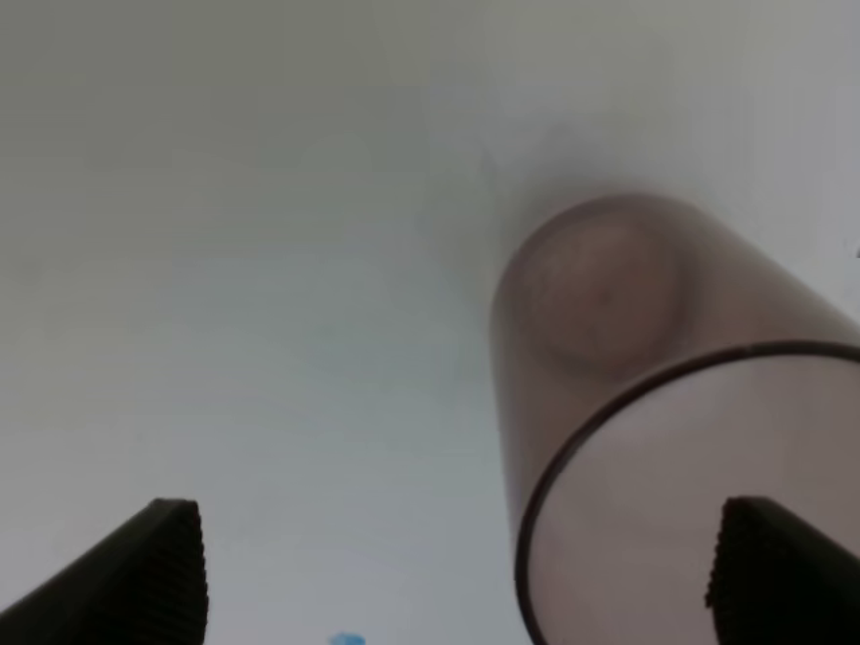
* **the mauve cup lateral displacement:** right by 44 mm
